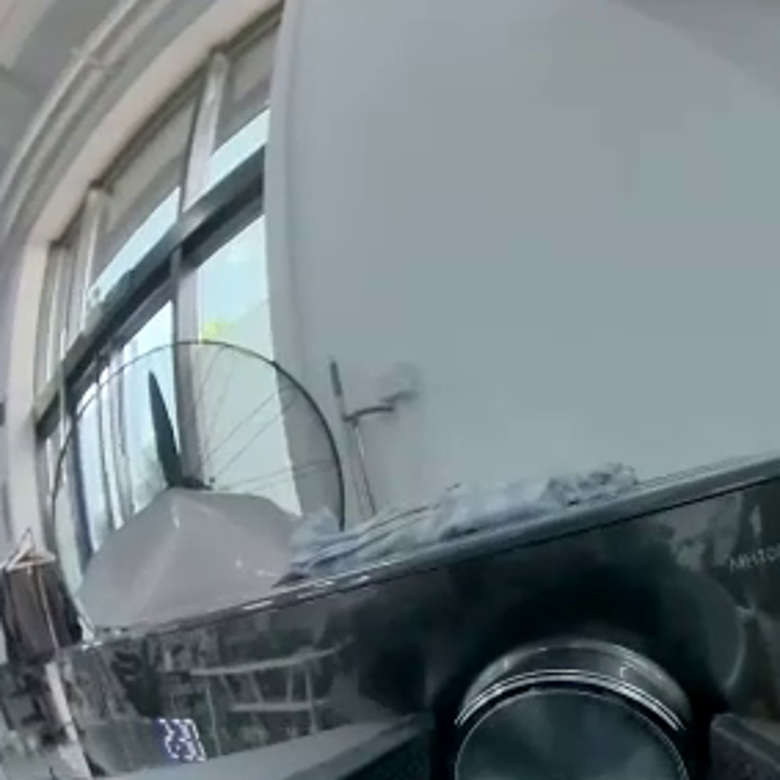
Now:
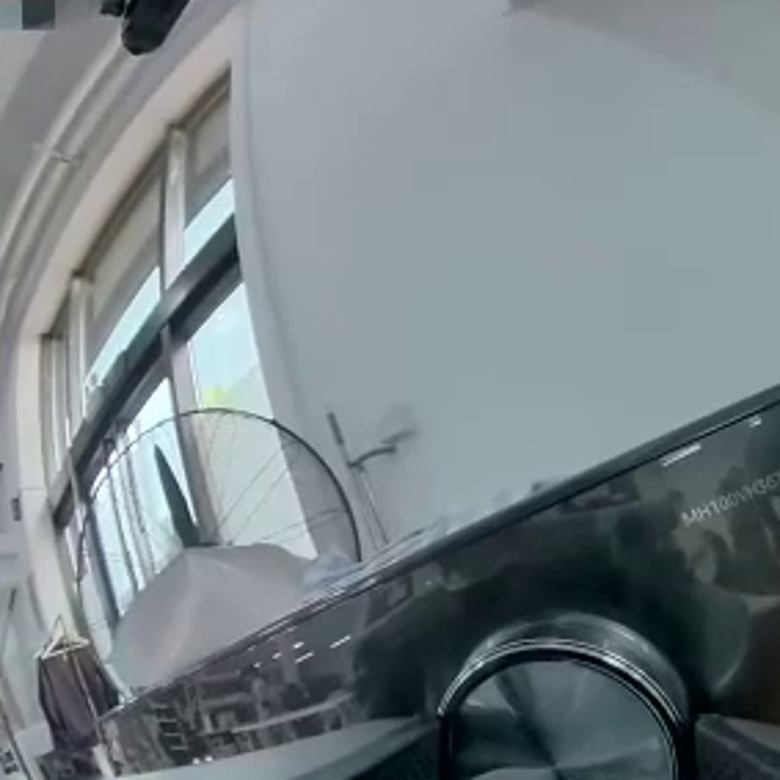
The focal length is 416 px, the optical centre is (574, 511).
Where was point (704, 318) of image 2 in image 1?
[725, 329]
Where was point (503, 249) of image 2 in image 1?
[535, 225]
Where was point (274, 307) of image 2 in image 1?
[291, 247]
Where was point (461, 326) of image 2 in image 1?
[480, 296]
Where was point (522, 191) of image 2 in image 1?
[564, 170]
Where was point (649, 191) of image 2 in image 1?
[692, 193]
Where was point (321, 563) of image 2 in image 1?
[309, 524]
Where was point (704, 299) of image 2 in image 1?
[728, 310]
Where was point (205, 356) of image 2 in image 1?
[212, 286]
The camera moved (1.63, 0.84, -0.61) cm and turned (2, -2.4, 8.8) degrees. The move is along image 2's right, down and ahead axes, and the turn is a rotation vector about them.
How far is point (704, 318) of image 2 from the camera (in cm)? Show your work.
Same point in image 1: (725, 329)
Lens distortion: too large to triangulate
Estimated depth ≈ 78.5 cm
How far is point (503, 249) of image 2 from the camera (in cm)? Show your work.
Same point in image 1: (535, 225)
Lens distortion: too large to triangulate
Estimated depth ≈ 85.6 cm
